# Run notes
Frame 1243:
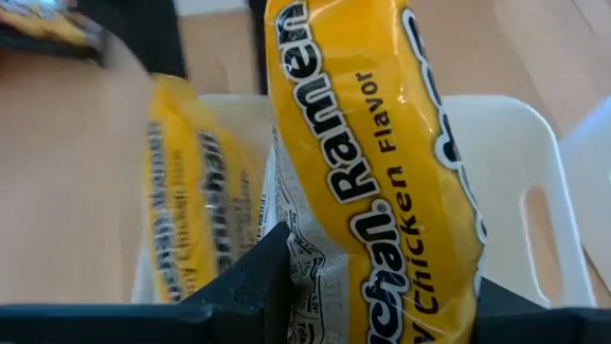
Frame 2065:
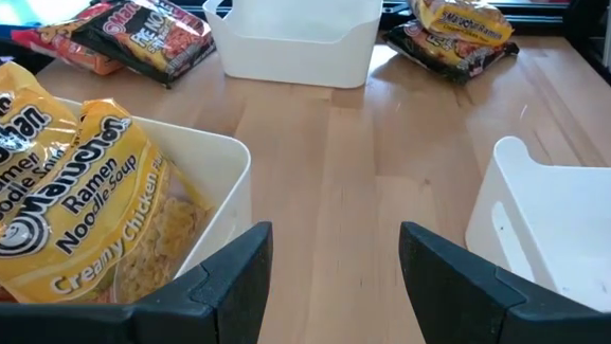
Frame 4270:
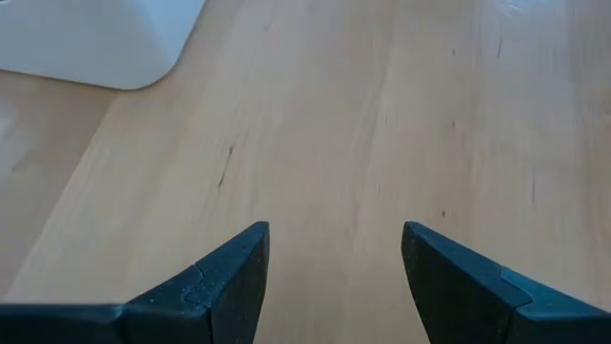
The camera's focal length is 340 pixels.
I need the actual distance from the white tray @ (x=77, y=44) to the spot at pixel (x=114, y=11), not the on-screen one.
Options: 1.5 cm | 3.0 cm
3.0 cm
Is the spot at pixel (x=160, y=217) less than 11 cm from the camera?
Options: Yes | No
No
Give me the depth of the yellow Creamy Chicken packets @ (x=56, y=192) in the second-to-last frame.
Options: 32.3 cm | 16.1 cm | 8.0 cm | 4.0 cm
16.1 cm
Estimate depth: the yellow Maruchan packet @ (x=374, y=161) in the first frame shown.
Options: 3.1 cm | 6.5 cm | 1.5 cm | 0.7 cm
6.5 cm
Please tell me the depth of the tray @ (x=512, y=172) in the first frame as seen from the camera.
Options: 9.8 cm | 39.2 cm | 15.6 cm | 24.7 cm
24.7 cm
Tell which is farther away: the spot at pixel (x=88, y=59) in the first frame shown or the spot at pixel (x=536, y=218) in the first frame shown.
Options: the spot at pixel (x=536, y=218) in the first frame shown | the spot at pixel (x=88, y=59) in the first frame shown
the spot at pixel (x=88, y=59) in the first frame shown
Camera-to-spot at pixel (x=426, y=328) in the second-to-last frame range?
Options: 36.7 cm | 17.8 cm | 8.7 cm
8.7 cm
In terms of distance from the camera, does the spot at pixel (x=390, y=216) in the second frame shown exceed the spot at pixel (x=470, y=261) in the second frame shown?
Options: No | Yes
Yes
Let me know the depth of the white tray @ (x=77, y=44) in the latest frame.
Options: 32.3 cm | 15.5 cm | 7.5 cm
15.5 cm
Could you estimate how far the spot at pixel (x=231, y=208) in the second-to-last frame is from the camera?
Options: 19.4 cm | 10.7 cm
19.4 cm
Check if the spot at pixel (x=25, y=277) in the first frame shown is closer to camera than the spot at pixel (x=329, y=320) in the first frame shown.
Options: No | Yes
No
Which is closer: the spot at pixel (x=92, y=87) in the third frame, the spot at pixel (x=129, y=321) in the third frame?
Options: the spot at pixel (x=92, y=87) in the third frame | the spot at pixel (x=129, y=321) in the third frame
the spot at pixel (x=129, y=321) in the third frame
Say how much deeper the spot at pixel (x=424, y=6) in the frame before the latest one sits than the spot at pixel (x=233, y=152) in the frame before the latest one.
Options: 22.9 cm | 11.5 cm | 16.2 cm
16.2 cm
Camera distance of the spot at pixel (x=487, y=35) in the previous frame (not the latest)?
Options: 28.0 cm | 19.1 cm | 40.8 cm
40.8 cm
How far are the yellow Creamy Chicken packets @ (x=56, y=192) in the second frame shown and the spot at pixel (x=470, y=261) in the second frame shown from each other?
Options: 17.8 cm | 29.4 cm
17.8 cm
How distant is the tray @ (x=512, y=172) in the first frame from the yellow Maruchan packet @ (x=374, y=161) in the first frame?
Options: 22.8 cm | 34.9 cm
22.8 cm
